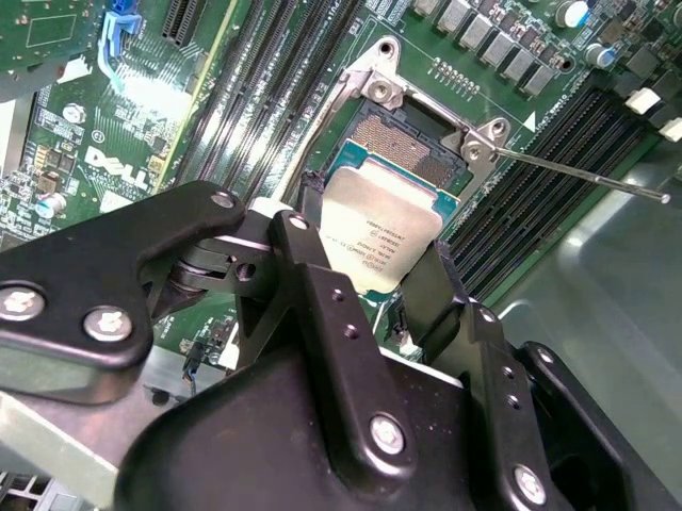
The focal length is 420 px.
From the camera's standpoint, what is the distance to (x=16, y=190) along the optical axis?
7.15 inches

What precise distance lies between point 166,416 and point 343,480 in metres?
0.03

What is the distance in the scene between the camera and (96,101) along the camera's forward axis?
6.40 inches

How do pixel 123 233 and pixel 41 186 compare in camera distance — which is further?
pixel 41 186

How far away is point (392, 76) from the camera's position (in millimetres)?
158

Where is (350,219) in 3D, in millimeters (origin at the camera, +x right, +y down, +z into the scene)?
(4, -11, 142)

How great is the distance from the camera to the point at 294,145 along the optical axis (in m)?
0.17

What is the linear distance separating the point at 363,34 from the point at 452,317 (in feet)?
0.34

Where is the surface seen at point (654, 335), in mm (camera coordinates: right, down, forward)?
(112, 30, 149)

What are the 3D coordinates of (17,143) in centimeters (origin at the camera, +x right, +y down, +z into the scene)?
(-12.9, -4.4, 16.7)

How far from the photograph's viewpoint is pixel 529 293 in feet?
0.68

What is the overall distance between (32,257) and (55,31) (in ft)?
0.27

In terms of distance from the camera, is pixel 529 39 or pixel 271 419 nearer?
pixel 271 419

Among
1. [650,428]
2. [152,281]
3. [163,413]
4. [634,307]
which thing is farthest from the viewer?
[634,307]

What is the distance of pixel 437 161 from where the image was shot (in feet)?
0.58

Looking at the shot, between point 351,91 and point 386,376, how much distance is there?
121 millimetres

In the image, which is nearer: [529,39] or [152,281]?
[152,281]

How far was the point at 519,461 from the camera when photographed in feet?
0.24

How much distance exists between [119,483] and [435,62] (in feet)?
0.52

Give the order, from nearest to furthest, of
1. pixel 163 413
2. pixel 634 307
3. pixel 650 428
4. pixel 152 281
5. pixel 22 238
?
pixel 163 413 → pixel 152 281 → pixel 650 428 → pixel 634 307 → pixel 22 238

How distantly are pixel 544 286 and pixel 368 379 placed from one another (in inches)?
6.30

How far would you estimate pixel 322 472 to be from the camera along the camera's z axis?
61mm

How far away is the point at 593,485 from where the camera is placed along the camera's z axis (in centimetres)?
8.8
